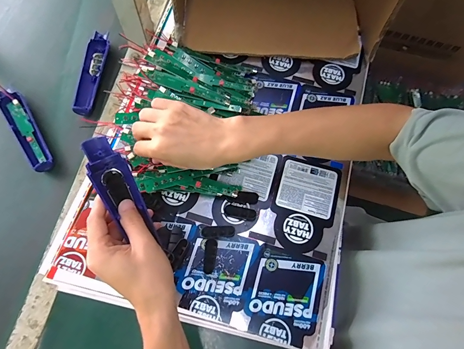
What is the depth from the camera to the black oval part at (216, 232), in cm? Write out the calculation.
Edge pixels: (200, 232), (235, 231)
True size across the line of sight ≈ 4.9 cm
Apparent size = sqrt((235 - 200)^2 + (232 - 231)^2) = 35 px
Focal length ≈ 280 px
Depth = focal length * true size / apparent size = 280 * 4.9 / 35 = 39.2 cm
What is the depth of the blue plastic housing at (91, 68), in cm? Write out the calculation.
Edge pixels: (102, 34), (79, 114)
True size across the line of sight ≈ 14.9 cm
Apparent size = sqrt((102 - 79)^2 + (114 - 34)^2) = 83 px
Depth = focal length * true size / apparent size = 280 * 14.9 / 83 = 50.3 cm
